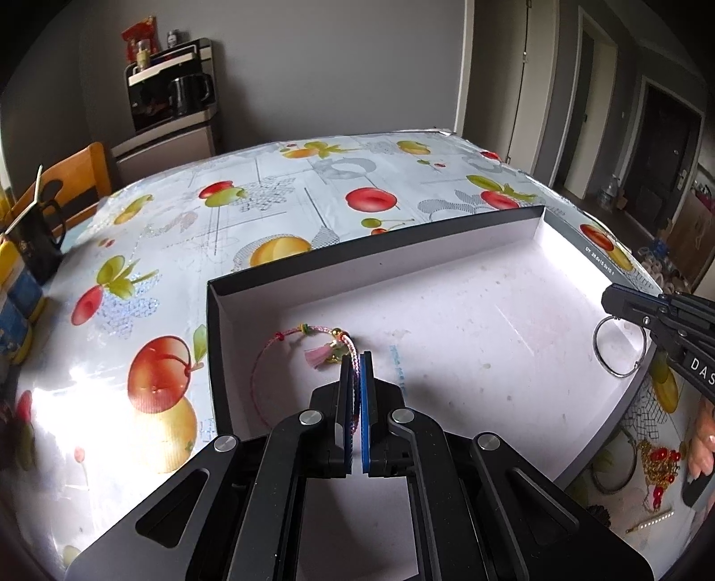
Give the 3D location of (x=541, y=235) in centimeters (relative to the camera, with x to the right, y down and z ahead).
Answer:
(18.4, -6.1, 22.8)

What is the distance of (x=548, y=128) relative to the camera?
4.842ft

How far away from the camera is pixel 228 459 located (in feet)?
0.190

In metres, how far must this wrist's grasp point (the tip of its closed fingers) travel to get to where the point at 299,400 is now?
0.036

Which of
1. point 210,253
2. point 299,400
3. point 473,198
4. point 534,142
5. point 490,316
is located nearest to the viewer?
point 299,400

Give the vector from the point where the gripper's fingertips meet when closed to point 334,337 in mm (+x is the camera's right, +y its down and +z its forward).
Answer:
(-14, -11, 28)

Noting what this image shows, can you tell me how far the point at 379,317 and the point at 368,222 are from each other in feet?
0.376

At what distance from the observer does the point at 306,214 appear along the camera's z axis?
263 mm

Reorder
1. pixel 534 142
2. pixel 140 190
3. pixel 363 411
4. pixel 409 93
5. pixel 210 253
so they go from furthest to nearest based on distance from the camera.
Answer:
pixel 534 142 → pixel 409 93 → pixel 140 190 → pixel 210 253 → pixel 363 411

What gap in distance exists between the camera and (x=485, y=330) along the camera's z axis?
0.535 feet

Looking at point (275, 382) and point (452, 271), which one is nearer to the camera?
point (275, 382)

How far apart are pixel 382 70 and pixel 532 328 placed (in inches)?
54.67

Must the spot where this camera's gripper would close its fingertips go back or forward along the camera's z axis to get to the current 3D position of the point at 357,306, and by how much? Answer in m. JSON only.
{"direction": "forward", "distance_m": 0.045}

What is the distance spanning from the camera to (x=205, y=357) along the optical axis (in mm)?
152

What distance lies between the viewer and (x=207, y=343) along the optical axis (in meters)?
0.112

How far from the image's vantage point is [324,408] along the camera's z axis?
0.087m

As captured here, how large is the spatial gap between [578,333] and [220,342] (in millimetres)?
238

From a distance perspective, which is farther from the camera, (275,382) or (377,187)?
(377,187)

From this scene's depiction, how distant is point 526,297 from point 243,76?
4.285 feet

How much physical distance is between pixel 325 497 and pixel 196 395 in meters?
0.093

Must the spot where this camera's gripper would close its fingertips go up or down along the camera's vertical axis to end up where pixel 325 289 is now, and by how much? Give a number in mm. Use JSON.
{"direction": "up", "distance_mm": 39}

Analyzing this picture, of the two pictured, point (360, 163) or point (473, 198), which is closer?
point (473, 198)

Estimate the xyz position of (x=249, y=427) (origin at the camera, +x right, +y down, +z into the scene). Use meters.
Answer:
(-0.054, 0.066, 0.119)

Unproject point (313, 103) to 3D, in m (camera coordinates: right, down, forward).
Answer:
(-0.208, -0.889, 1.032)

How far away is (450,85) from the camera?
113.2 cm

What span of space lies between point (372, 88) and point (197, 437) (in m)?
1.442

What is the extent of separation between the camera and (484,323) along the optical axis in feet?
0.546
